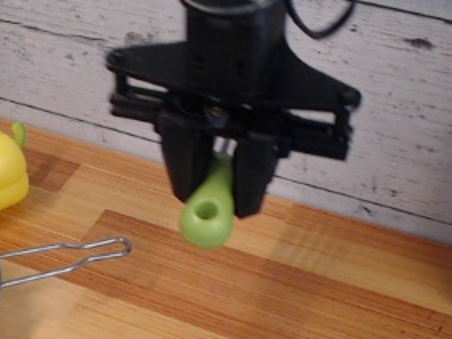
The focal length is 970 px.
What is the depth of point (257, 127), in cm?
38.7
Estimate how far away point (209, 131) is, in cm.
40.6
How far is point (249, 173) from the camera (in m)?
0.402
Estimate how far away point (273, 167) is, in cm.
39.5
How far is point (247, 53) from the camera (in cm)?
36.0
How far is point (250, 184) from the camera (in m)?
0.407
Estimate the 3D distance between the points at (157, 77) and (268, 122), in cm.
4.8
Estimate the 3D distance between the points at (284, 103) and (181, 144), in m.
0.049
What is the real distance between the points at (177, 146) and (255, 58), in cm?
5.7
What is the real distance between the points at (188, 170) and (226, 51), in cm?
6.4
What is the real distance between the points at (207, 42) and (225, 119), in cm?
4.2
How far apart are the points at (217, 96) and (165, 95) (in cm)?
2.8
